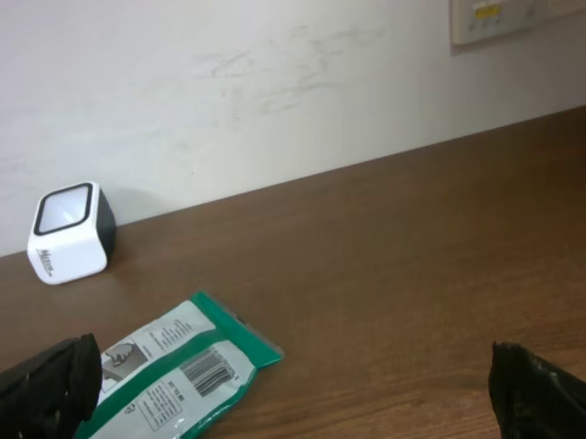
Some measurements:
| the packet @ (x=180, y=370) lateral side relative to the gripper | left |
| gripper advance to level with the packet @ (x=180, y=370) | 6.3 in |
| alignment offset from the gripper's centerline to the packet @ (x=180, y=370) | left by 3.3 in, down by 6.6 in |
